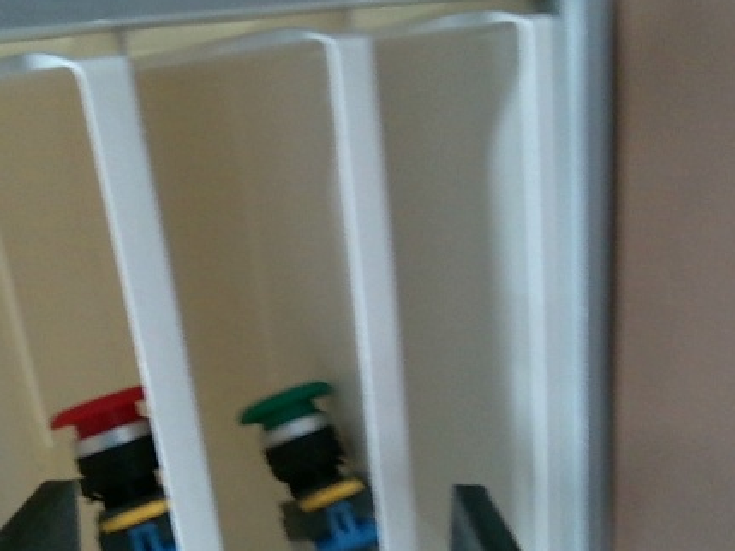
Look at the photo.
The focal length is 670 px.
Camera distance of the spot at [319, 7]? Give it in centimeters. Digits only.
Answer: 16.8
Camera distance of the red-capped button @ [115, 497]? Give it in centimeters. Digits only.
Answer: 21.9
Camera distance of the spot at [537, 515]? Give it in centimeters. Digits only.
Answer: 26.4
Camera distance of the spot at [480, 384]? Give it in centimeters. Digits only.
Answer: 27.4
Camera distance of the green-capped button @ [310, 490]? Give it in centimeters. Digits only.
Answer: 24.0
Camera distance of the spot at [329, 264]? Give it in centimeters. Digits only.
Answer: 22.2
